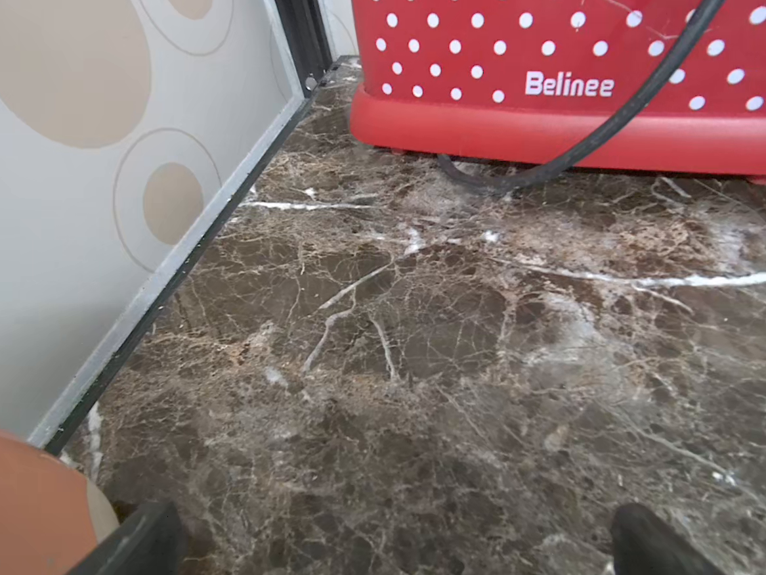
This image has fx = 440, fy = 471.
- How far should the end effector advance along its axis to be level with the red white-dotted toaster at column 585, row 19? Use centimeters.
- approx. 17.3 cm
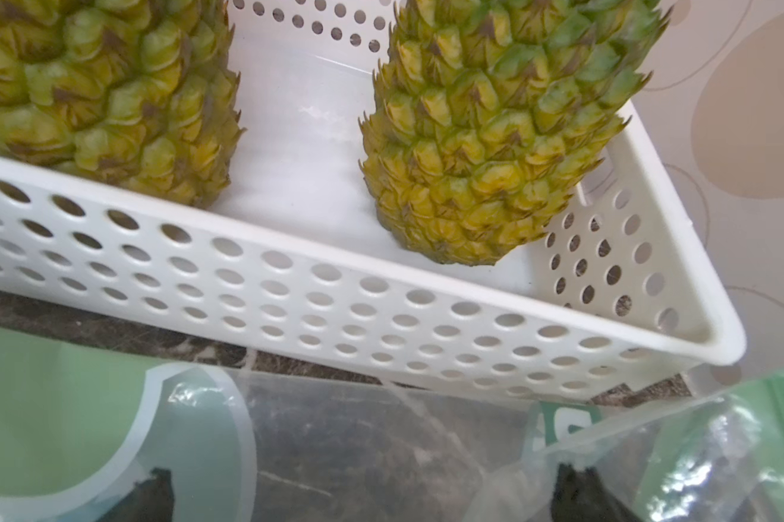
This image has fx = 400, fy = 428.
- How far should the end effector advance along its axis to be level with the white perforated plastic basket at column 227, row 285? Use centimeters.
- approx. 5.2 cm
